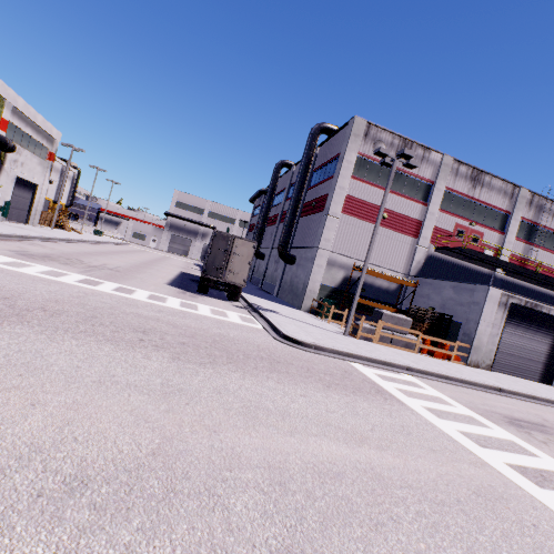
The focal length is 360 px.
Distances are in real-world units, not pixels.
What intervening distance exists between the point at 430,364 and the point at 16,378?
16.5 m

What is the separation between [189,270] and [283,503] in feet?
129

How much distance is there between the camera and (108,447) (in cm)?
420

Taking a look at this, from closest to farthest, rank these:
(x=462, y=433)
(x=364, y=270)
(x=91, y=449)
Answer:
(x=91, y=449) < (x=462, y=433) < (x=364, y=270)

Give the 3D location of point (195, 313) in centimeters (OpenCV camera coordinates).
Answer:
(-335, 154, 1473)

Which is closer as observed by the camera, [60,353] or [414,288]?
[60,353]

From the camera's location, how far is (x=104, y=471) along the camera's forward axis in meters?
3.79

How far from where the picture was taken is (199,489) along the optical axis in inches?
154

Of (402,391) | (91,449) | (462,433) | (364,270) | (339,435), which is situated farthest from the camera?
(364,270)

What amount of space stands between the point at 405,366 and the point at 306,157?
21.9 m

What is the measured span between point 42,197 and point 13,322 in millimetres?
40495

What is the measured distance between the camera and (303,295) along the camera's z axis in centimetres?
2662

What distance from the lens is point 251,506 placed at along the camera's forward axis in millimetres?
3862

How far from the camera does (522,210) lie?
1199 inches

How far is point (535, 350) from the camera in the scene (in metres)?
22.5

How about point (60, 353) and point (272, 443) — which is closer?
point (272, 443)

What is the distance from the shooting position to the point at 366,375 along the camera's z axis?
12.0 m

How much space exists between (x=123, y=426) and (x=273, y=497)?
86.4 inches

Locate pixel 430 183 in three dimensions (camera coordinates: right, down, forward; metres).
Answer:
(12.25, -7.41, 28.42)

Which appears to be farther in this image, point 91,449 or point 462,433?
point 462,433

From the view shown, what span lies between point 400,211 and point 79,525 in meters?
28.4

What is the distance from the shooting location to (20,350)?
6.29 m

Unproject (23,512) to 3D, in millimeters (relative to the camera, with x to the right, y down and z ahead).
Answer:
(-2159, 2013, 3009)
